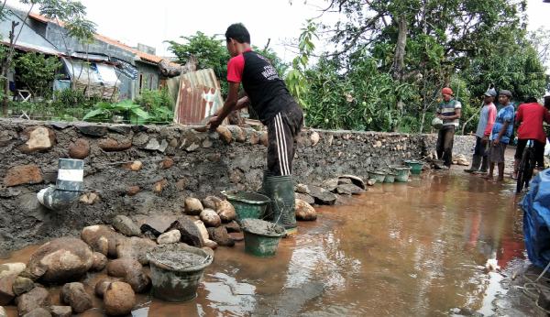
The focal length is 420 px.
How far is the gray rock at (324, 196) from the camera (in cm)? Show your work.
Endpoints: (309, 193), (336, 199)
Actual span: about 35.1 cm
Apparent span = sqrt((336 - 309)^2 + (199 - 193)^2) = 28 px
Depth = focal length * actual span / apparent span = 420 * 35.1 / 28 = 526.5 cm
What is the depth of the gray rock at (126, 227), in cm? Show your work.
Endpoints: (113, 217), (139, 235)
Actual span: about 23.4 cm
Apparent span = sqrt((139 - 113)^2 + (235 - 217)^2) = 32 px
Depth = focal length * actual span / apparent span = 420 * 23.4 / 32 = 307.1 cm
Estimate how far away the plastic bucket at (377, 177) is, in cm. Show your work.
Endpoints: (368, 174), (385, 175)
Actual span: about 30.6 cm
Apparent span = sqrt((385 - 368)^2 + (175 - 174)^2) = 17 px
Depth = focal length * actual span / apparent span = 420 * 30.6 / 17 = 756.0 cm
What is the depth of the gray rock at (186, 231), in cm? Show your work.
Endpoints: (179, 217), (200, 247)
Actual span: about 27.2 cm
Apparent span = sqrt((200 - 179)^2 + (247 - 217)^2) = 37 px
Depth = focal length * actual span / apparent span = 420 * 27.2 / 37 = 308.8 cm
